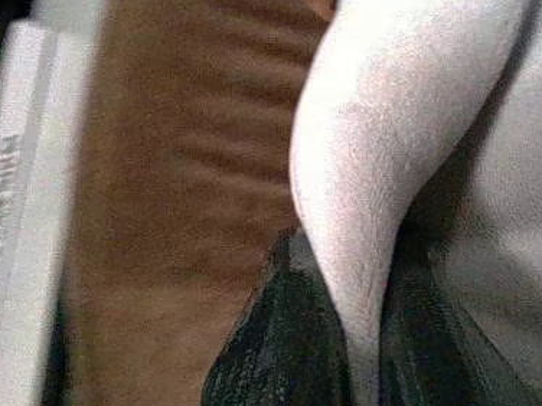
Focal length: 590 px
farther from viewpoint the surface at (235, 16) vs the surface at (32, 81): The surface at (32, 81).
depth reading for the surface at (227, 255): 19.5 inches.
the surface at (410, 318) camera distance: 2.7 inches.
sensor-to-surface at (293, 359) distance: 2.6 inches.
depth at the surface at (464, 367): 2.5 inches.
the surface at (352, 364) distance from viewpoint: 2.8 inches.
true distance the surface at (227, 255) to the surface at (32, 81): 23.6 inches.
